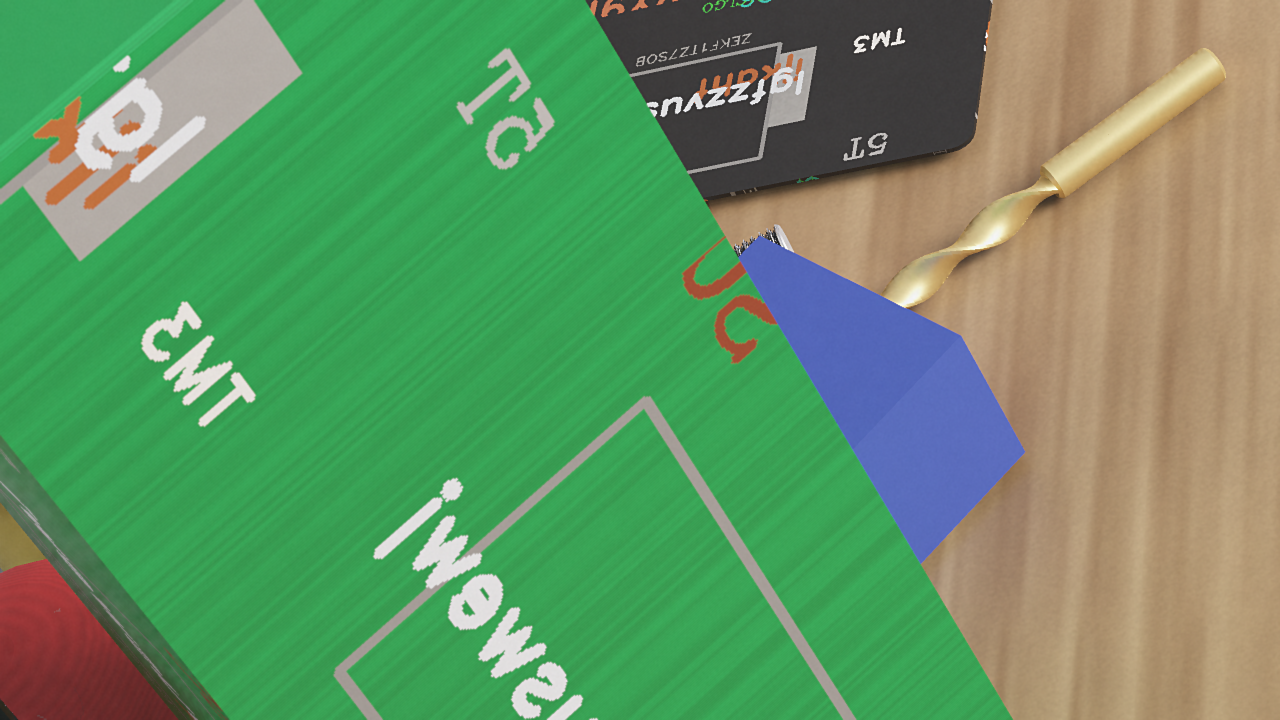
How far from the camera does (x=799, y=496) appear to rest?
0.43 meters

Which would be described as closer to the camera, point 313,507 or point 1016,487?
point 313,507

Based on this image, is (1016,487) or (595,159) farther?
(1016,487)

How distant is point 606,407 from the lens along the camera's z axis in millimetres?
413

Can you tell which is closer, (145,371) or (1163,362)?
(145,371)

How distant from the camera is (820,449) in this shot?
431 mm

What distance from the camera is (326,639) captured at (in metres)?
0.41

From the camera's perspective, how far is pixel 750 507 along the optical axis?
42.9cm

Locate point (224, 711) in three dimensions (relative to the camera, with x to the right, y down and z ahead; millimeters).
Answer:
(-40, 34, 402)

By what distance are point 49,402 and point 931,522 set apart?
8.36 inches

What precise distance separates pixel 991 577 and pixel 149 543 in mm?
198

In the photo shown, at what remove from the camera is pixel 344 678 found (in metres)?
0.41

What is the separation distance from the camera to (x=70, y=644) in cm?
53.6

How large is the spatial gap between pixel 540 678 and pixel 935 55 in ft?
0.76

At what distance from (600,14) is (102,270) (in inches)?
12.18

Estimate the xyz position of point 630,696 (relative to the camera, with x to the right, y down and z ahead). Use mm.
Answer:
(-1, 35, 431)

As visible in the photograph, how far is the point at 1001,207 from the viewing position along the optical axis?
602 mm

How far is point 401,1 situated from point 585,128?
0.03 metres

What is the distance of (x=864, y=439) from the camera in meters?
0.55

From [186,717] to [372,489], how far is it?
85mm

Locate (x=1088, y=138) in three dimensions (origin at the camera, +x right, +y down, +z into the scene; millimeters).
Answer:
(65, -32, 603)
